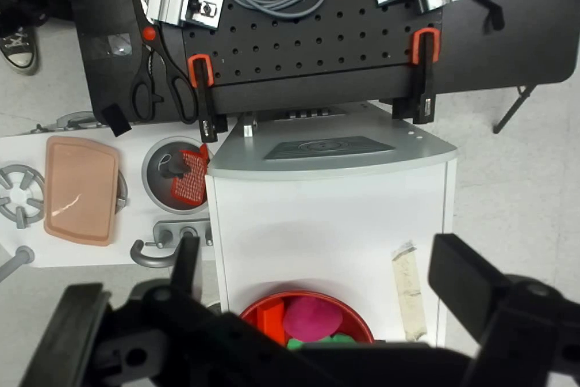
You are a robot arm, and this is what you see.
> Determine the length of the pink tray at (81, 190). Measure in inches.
8.9 in
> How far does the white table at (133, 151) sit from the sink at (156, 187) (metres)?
0.088 m
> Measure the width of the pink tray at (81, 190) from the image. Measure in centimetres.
15.6 cm
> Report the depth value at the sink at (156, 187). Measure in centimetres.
88.3 cm
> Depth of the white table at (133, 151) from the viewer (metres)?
0.851 m
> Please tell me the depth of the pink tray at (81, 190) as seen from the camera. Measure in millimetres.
863 mm
